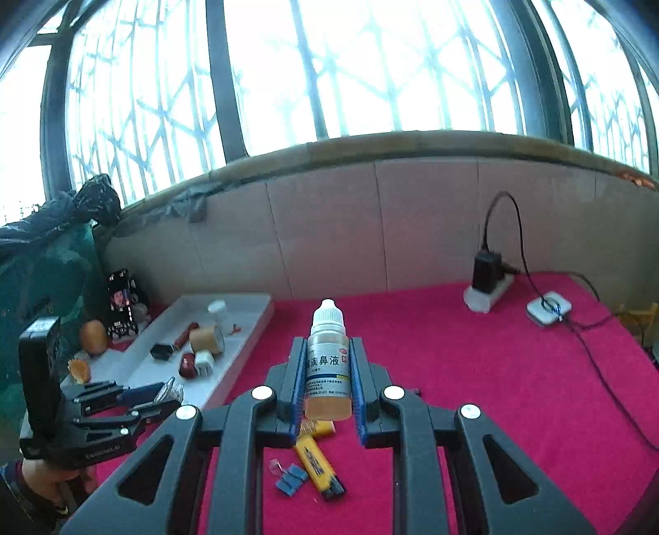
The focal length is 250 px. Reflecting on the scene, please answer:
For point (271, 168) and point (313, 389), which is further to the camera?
point (271, 168)

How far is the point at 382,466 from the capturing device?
0.201 metres

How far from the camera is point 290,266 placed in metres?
0.499

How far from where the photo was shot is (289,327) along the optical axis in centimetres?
45.0

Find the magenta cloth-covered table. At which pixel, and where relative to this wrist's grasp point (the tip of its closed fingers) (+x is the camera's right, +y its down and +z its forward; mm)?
(473, 390), offset (179, 102, 124)

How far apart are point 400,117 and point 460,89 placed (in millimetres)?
211

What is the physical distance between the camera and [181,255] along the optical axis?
0.515 m

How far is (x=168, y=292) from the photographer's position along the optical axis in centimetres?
56.8

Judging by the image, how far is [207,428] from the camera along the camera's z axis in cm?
6.0

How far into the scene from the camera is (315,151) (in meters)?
0.430

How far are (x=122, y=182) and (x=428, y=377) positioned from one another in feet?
3.549

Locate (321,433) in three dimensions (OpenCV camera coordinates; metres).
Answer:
(-0.006, 0.171, 0.243)

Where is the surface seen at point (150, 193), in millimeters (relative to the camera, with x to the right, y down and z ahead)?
(-603, -290, 677)

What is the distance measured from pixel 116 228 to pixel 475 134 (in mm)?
872

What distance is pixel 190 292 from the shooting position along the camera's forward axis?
558 millimetres

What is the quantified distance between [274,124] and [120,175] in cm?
63.4

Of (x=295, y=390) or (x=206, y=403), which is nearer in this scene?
(x=295, y=390)

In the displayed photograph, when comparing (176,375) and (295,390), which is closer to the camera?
(295,390)

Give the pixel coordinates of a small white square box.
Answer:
(549, 312)

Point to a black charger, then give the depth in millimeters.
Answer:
(488, 284), 360 millimeters
